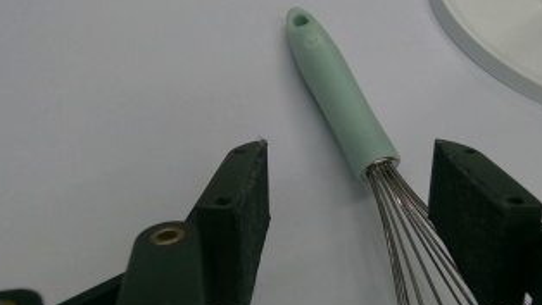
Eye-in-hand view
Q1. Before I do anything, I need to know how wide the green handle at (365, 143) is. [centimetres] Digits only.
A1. 2.2

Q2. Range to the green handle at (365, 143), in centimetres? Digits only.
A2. 16.9

